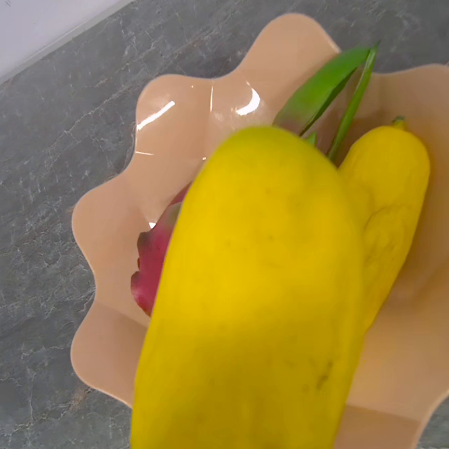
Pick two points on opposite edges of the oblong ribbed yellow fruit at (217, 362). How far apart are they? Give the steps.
Real size ≈ 4.0 cm
Endpoints: (144, 344), (346, 395)
Size in pixels = √((346 - 144)² + (395 - 344)²) = 208 px
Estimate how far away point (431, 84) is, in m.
0.163
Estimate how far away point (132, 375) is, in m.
0.231
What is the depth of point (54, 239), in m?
0.356
